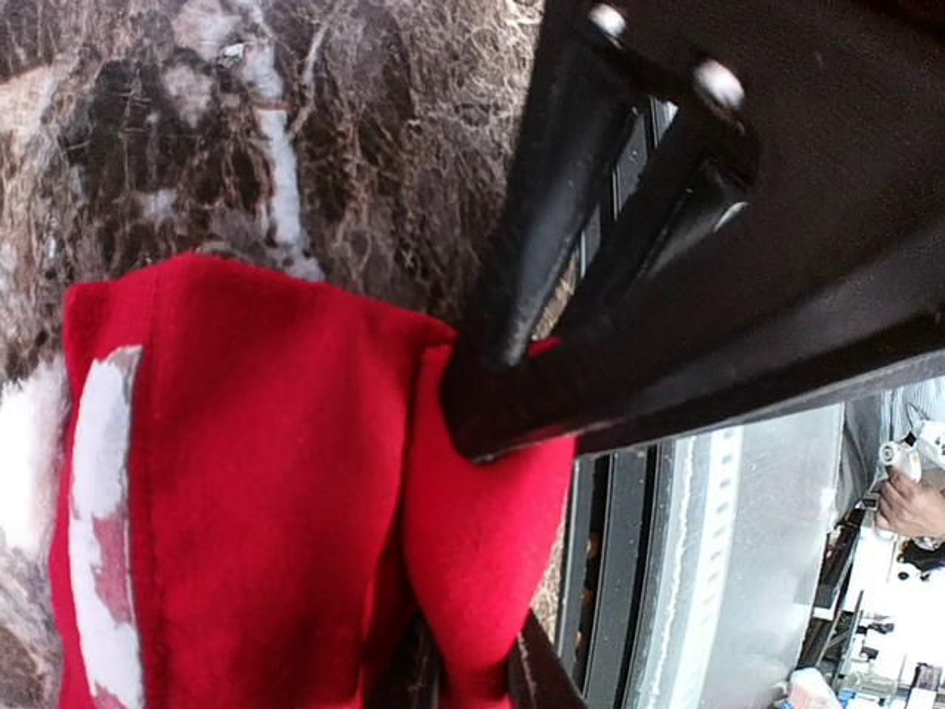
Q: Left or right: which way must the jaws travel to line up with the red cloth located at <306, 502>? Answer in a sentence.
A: Measured against the claw, the red cloth located at <306, 502> lies left.
